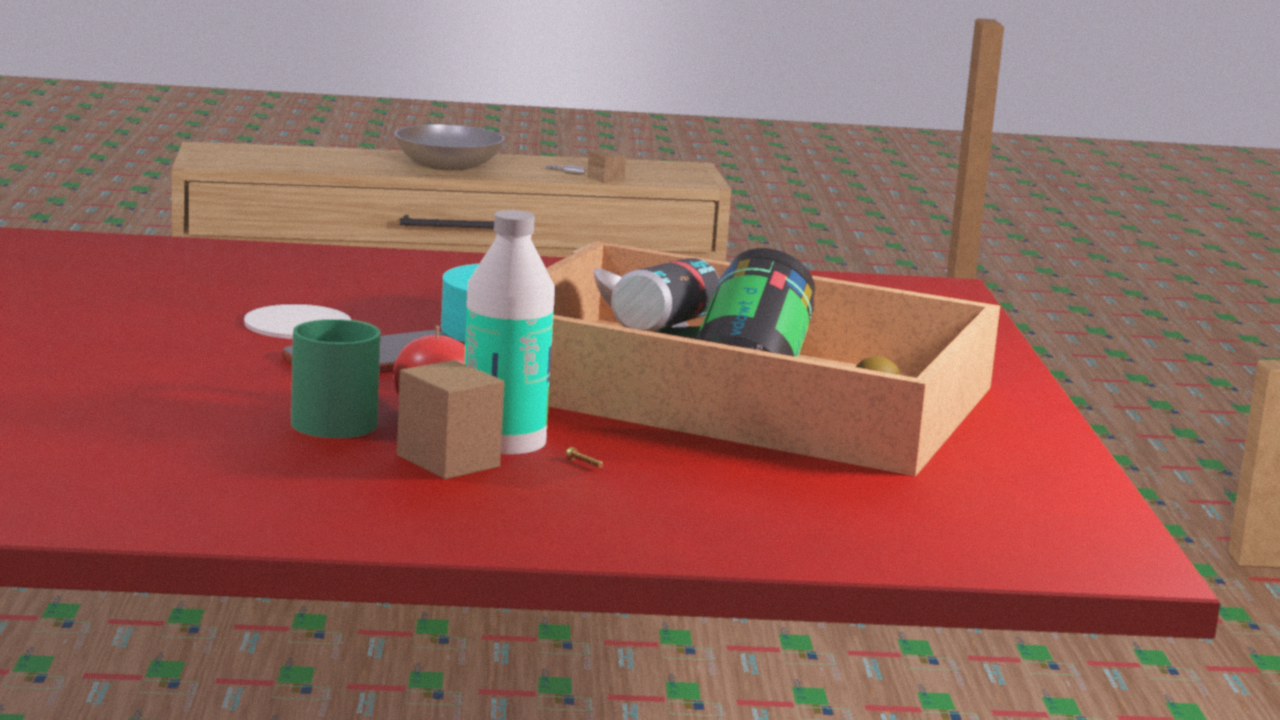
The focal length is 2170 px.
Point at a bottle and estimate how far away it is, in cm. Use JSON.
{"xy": [513, 329], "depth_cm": 163.3}
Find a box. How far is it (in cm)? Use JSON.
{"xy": [450, 418], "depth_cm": 158.7}
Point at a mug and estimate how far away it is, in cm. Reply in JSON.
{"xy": [335, 378], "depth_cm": 165.6}
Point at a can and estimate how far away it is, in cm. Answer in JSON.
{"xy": [664, 294], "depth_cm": 177.4}
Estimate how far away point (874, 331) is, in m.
1.925
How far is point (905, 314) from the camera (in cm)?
191.0
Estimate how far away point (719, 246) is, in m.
3.189
